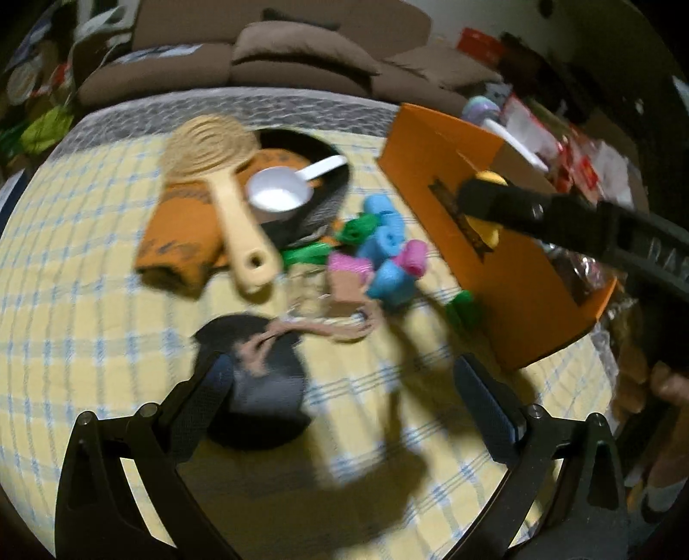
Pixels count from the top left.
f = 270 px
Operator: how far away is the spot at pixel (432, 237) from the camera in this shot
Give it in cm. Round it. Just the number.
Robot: 26
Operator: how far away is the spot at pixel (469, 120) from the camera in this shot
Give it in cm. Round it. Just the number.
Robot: 57
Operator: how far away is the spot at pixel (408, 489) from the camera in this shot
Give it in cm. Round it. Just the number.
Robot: 12
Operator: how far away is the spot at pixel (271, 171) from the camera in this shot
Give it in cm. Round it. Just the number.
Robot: 19
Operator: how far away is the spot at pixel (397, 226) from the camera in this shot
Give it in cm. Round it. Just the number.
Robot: 23
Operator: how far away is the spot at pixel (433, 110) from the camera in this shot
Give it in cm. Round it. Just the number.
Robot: 106
